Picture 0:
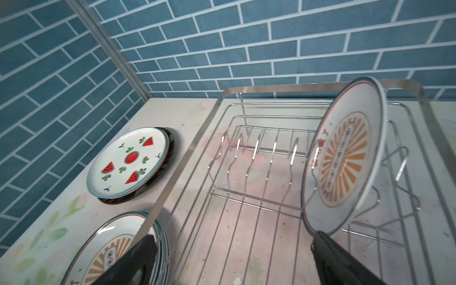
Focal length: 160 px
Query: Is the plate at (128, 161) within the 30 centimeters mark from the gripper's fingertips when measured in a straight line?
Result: No.
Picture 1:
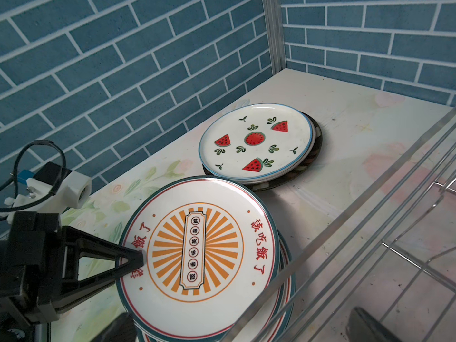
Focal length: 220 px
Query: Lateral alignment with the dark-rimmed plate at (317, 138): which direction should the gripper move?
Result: Right.
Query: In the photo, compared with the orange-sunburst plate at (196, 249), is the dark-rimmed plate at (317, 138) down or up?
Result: Up.
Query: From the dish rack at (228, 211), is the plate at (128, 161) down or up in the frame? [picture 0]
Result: Up.
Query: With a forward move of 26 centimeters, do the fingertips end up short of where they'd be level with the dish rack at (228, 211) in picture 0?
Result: No.
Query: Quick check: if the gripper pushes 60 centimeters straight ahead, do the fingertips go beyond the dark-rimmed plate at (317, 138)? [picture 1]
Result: Yes.
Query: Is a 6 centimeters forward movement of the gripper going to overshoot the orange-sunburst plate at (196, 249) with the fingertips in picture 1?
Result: No.
